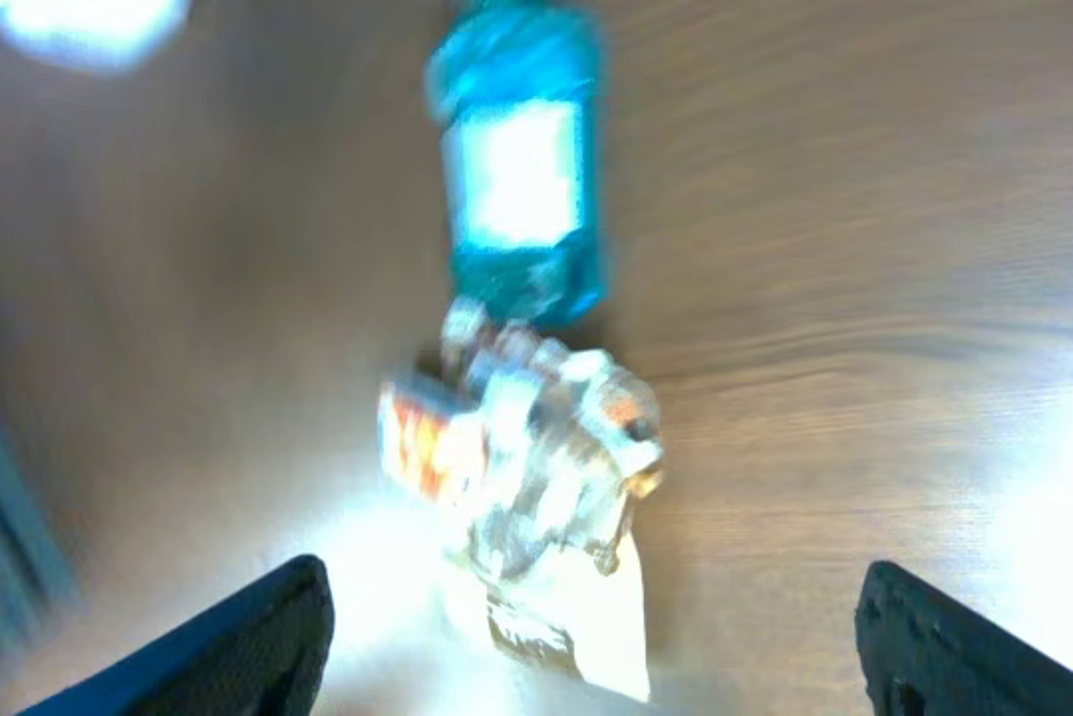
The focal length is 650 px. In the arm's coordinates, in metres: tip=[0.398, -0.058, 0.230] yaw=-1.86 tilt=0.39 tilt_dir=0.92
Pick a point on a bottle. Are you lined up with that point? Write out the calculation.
Bottle: at (515, 62)
Going straight down, the gripper lands at: (774, 295)
Error right in the image ≈ -0.116 m
Error up in the image ≈ 0.103 m
Image right, in the arm's axes = (cos(yaw), sin(yaw)) = (cos(-1.86), sin(-1.86)) = (-0.285, -0.958)
Image up, in the arm's axes = (-sin(yaw), cos(yaw)) = (0.958, -0.285)
Move = error right · image right + error up · image up = -0.116 · (-0.285, -0.958) + 0.103 · (0.958, -0.285) = (0.132, 0.082) m
Target = tip + move = (0.398, -0.058) + (0.132, 0.082) = (0.530, 0.024) m
Length of the move = √(0.132² + 0.082²) = 0.155 m
Lined up (within 0.02 m)? 0.155 ≥ 0.02, so no
